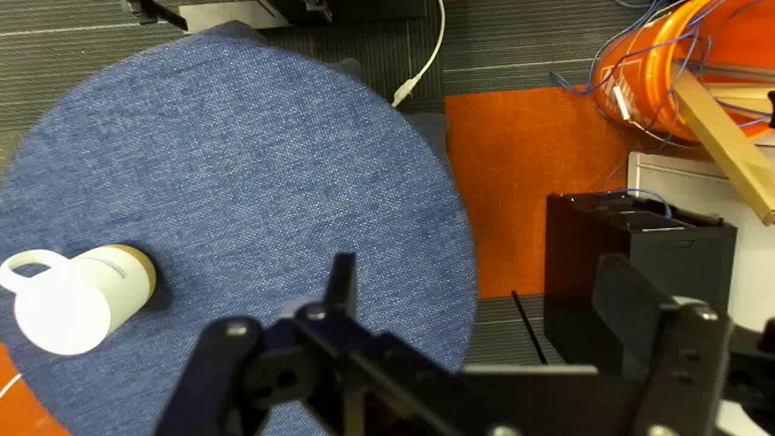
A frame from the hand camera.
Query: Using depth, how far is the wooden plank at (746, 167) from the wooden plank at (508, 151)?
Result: The Euclidean distance from the wooden plank at (746, 167) to the wooden plank at (508, 151) measures 25.7 inches.
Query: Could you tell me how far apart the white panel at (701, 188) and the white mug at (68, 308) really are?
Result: The segment joining the white panel at (701, 188) and the white mug at (68, 308) has a length of 50.4 inches.
